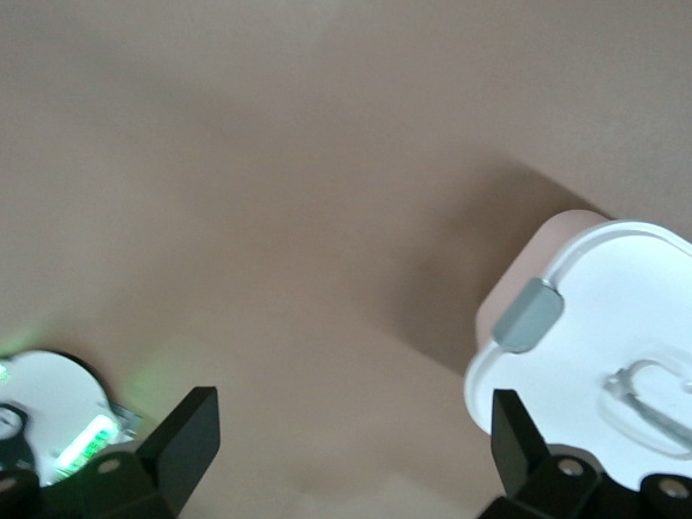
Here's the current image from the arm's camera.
Lining my fingers up with the grey plastic clip at (536, 309) takes a sideways move of 0.13 m right.
The off-center distance of the lid at (642, 376) from the gripper centerline is 0.23 m right.
In the pointing direction, the distance still to close between the jaws and the lid at (642, 376) is 0.23 m.
